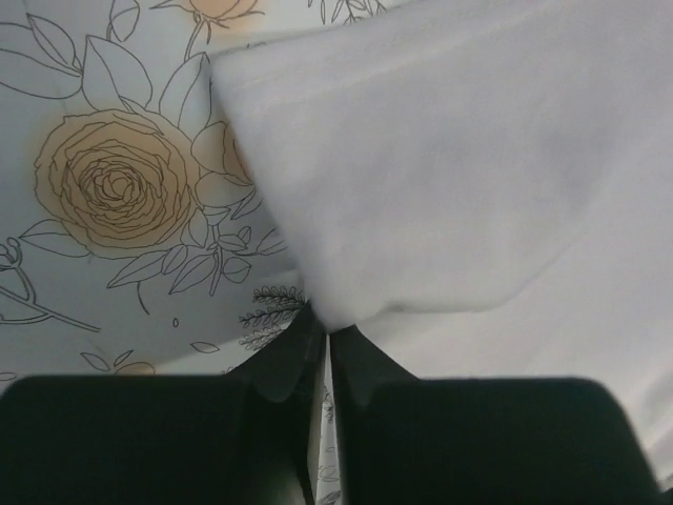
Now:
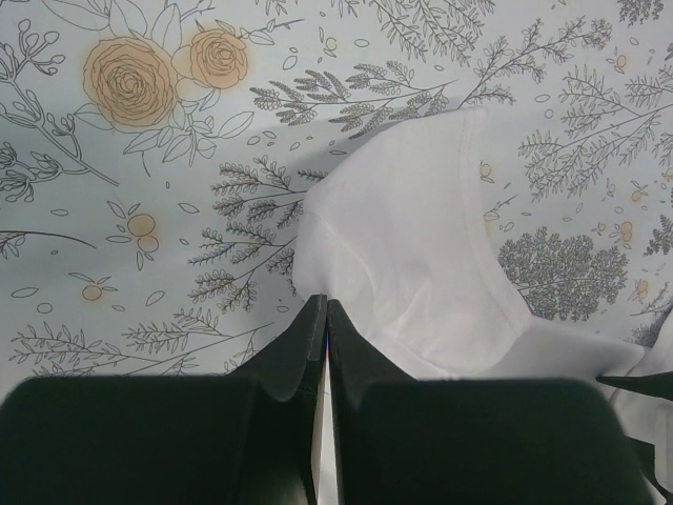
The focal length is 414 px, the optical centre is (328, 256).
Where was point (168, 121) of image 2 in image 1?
[181, 237]
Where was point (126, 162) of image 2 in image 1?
[112, 299]
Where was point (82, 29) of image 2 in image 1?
[31, 98]
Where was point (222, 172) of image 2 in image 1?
[257, 298]
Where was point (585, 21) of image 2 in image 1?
out of view
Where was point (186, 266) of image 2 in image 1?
hidden
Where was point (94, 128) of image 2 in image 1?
[56, 256]
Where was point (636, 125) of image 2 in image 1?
out of view
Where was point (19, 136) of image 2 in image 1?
out of view
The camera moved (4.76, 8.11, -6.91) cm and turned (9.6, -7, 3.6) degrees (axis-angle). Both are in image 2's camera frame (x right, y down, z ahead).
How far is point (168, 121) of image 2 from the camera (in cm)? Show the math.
Same point in image 1: (181, 237)
Lens distortion: small
Without the rotation = (181, 237) rotated by (-9.6, 7, -3.6) degrees = (236, 314)
Shift in y = 314 - 121 = 193 px
Pixels from centre = 314 - 256 = 58 px
Depth = (focal length · move down - pixels from centre · move ahead) / shift = (414 · 8.11 - 58 · (-6.91)) / 193 = (3357.54 - (-400.78)) / 193 = 3758.32 / 193 = 19.5 cm
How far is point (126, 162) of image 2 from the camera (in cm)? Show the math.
Same point in image 1: (112, 299)
Lens distortion: small
Without the rotation = (112, 299) rotated by (-9.6, 7, -3.6) degrees = (172, 379)
Shift in y = 379 - 162 = 217 px
Pixels from centre = 379 - 256 = 123 px
Depth = (focal length · move down - pixels from centre · move ahead) / shift = (414 · 8.11 - 123 · (-6.91)) / 217 = (3357.54 - (-849.93)) / 217 = 4207.47 / 217 = 19.4 cm
